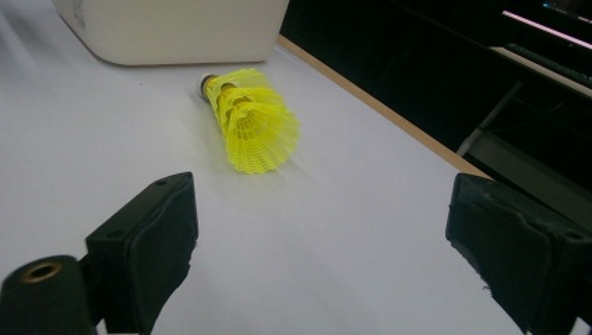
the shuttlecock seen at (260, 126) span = 10 centimeters
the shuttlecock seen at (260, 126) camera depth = 26 centimeters
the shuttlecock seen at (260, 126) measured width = 6 centimeters
